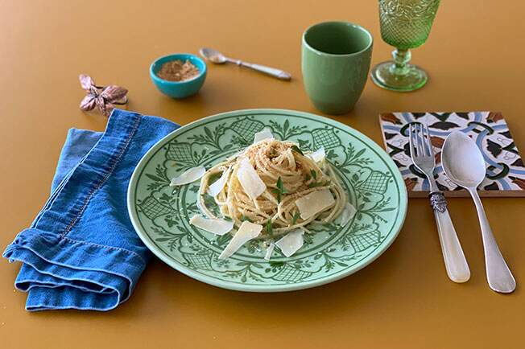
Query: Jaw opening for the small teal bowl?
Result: 64 mm.
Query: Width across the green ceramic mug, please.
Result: 74 mm.
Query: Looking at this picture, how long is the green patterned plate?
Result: 269 mm.
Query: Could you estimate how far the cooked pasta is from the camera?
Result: 925 mm.
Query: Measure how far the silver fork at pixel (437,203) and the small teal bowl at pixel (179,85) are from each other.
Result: 333 mm.
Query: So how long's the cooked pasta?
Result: 139 mm.
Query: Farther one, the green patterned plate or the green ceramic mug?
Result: The green ceramic mug.
